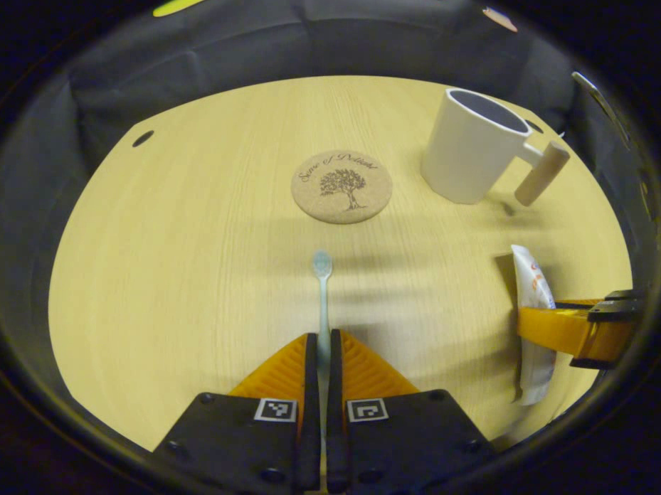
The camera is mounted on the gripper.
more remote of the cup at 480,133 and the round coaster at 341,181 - The round coaster.
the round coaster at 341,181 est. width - 9.3 cm.
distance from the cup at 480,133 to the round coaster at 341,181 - 13.4 cm.
